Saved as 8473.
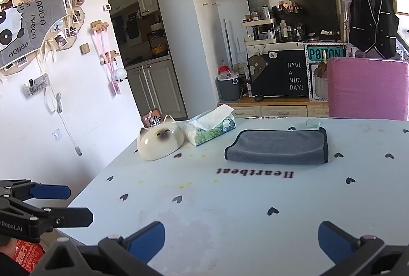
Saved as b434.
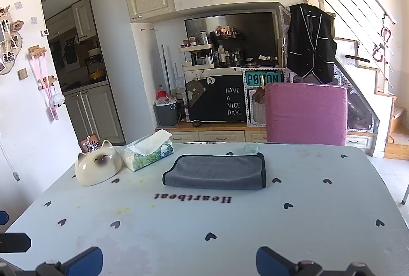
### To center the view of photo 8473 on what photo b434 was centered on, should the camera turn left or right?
right

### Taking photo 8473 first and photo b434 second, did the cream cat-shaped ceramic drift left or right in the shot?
left

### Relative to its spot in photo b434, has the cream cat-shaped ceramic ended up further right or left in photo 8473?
right

